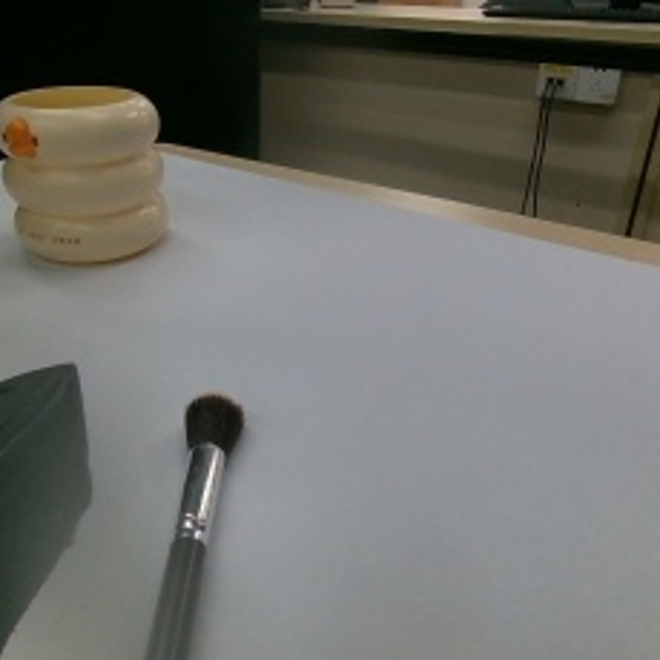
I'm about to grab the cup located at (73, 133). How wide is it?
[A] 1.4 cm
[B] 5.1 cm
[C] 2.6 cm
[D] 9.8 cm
D
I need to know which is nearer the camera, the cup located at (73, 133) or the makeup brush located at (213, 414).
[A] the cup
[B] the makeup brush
B
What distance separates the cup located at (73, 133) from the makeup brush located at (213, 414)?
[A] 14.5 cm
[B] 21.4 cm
B
